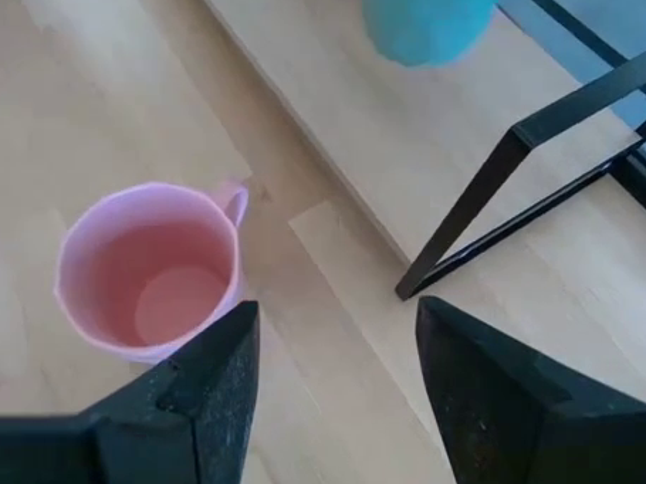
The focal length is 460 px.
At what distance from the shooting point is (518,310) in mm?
321

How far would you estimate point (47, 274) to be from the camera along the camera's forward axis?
0.309 metres

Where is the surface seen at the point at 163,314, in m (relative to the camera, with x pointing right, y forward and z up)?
(-0.106, 0.301, -0.048)

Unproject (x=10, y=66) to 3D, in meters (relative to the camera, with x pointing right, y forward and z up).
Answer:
(-0.272, 0.388, 0.153)

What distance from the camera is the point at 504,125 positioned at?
332 mm

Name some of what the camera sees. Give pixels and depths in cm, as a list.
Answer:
- pink mug (149, 287): 30.7 cm

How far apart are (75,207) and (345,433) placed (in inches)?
9.76

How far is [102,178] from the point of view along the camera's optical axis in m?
0.345

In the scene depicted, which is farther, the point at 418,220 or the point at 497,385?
the point at 418,220

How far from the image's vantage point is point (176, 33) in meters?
0.415

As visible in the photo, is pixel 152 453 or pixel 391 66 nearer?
pixel 152 453

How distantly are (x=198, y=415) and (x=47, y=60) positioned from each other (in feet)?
1.451

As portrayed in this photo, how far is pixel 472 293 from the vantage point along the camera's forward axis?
0.324 metres

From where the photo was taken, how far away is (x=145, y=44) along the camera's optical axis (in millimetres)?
407

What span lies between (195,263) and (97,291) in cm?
7.4

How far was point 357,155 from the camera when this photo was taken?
31.6 centimetres

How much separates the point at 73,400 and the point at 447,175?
278 mm

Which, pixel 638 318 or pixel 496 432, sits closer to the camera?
pixel 496 432
